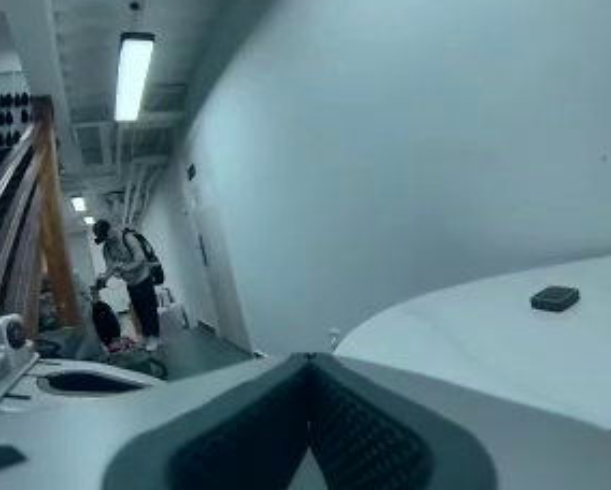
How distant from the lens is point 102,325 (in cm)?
306.4

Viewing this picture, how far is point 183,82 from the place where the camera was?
2870mm

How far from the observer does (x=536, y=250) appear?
29.31 inches

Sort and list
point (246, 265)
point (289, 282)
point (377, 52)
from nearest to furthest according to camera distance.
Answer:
1. point (377, 52)
2. point (289, 282)
3. point (246, 265)

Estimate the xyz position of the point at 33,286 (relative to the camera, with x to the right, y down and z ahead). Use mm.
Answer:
(-1558, 290, 1588)

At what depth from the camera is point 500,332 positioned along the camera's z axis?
1.597 ft

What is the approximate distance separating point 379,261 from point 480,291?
1.893ft

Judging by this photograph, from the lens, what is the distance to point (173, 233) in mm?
4464

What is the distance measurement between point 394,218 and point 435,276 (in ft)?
0.82

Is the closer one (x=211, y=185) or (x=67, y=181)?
(x=211, y=185)

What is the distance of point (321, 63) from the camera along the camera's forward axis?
4.135ft

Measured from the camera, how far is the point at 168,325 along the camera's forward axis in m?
4.47

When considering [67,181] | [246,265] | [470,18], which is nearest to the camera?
[470,18]

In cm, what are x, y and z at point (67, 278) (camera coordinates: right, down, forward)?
(-171.8, 28.9, 209.9)

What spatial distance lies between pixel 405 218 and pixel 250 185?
129.4 centimetres

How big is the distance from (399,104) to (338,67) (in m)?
0.36

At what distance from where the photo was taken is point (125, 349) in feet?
8.03

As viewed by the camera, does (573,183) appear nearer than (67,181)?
Yes

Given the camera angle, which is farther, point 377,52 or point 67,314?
point 67,314

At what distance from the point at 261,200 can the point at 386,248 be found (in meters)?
1.05

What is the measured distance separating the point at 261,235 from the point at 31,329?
4.710 feet

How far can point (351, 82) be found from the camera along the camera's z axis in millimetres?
1151

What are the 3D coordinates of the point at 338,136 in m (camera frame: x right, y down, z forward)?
(0.139, -0.450, 1.296)
